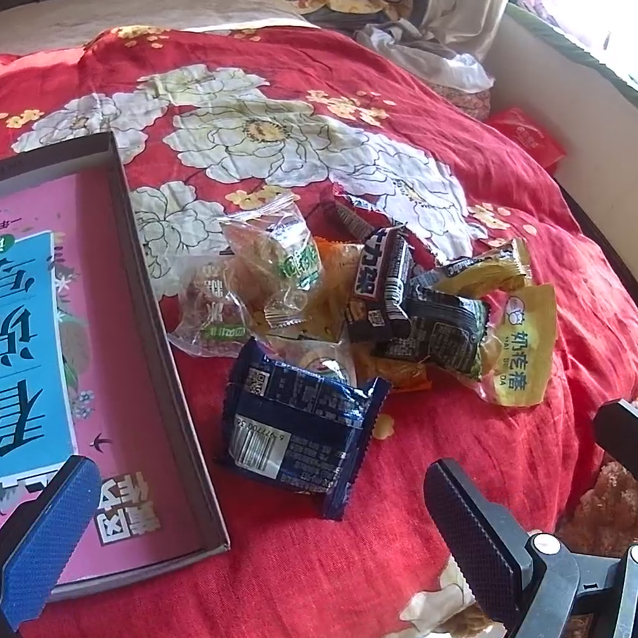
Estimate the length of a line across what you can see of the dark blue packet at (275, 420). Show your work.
True span ≈ 6.7 cm
Edge pixels: (224, 402), (364, 452)
Span in the image = √((364 − 224)² + (452 − 402)²) = 149 px
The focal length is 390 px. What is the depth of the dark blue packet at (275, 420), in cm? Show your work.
Distance = focal length × true span ÷ span in the image = 390 × 6.7 ÷ 149 = 17.5 cm
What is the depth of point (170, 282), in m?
0.231
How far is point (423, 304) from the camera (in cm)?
19.5
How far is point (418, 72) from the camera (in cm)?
103.9
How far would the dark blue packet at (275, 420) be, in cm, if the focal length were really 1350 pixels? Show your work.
Distance = focal length × true span ÷ span in the image = 1350 × 6.7 ÷ 149 = 60.7 cm
